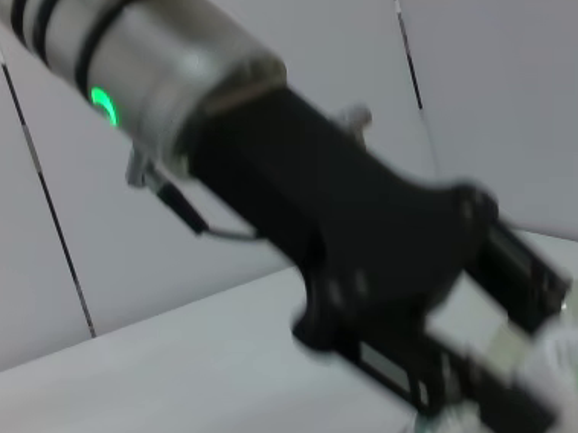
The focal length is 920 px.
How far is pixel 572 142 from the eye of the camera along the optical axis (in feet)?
2.56

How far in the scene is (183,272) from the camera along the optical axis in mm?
948

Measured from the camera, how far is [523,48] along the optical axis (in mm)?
803

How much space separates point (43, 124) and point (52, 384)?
0.24 metres

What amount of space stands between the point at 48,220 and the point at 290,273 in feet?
0.81

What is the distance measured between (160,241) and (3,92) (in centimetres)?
20.4

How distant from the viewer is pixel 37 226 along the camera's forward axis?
2.925 ft

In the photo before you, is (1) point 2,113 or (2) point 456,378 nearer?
(2) point 456,378

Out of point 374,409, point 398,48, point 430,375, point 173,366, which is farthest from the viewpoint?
point 398,48

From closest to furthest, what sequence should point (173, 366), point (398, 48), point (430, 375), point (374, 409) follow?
point (430, 375) → point (374, 409) → point (173, 366) → point (398, 48)

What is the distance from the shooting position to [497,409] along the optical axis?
299 millimetres

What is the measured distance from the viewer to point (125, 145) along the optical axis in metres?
0.91

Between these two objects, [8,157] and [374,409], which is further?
[8,157]

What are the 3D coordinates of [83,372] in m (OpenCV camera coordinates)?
(-0.180, 0.137, 0.823)

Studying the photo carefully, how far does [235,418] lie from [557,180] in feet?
1.22

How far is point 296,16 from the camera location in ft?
3.09

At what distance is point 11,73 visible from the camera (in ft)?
2.83

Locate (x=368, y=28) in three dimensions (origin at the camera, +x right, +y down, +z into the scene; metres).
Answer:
(0.084, -0.199, 0.972)

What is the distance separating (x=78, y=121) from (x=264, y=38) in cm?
20.1

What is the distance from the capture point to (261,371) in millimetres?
714

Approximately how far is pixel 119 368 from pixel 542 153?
42.1 centimetres

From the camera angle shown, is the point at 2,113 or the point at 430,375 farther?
the point at 2,113

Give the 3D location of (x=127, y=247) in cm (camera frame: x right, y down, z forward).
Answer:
(-15.9, 3.1, 92.4)
